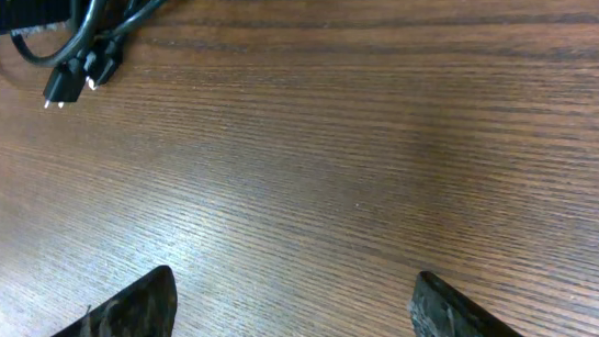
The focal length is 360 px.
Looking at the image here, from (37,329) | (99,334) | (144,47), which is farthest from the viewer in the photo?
(37,329)

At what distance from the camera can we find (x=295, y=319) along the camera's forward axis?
0.480ft

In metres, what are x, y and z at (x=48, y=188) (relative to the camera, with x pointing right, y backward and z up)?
(-0.168, -0.235, -0.013)

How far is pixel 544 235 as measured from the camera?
0.336ft

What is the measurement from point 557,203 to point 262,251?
106mm

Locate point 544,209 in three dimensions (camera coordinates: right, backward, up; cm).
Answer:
(7.0, -10.2, -1.2)

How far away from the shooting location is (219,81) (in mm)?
156

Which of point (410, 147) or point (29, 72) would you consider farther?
point (29, 72)

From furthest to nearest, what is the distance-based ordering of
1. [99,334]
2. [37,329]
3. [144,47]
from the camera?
[37,329] → [144,47] → [99,334]

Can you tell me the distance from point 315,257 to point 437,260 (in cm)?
4.5

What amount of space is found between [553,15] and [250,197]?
120mm

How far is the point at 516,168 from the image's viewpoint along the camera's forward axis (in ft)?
0.34

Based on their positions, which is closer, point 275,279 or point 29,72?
point 275,279

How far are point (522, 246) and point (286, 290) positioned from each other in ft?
0.28

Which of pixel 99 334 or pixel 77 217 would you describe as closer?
pixel 99 334

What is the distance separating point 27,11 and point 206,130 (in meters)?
0.09

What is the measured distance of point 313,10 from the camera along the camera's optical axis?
13.2 cm

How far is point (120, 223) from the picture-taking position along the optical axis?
199 mm

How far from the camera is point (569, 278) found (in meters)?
0.10

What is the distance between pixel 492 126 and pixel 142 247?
0.573 ft

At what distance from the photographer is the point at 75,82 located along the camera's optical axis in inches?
7.38

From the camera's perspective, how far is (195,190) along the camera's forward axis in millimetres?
168

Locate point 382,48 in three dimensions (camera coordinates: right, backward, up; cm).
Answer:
(2.8, -12.1, 4.1)
